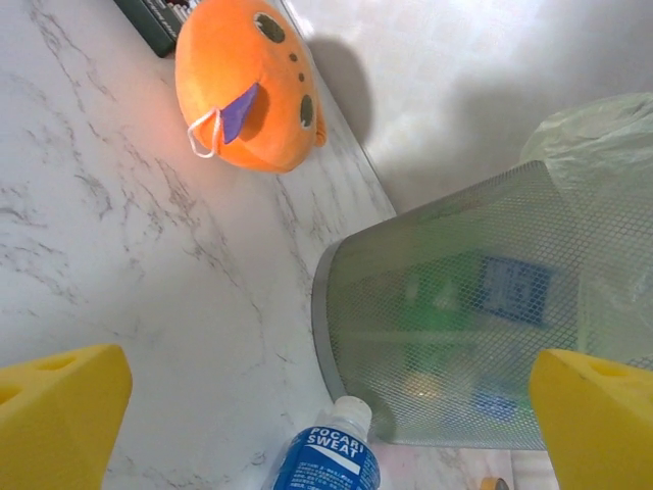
Q1. In an image editor, if I drag the gripper horizontally until it overlaps the orange plush toy, which direction, left or right, do I drag?
A1. Left.

Q2. Would telling the robot to swing its gripper rightward in the camera frame send it away from it or toward it, with respect to the orange plush toy?
A2. Away from it.

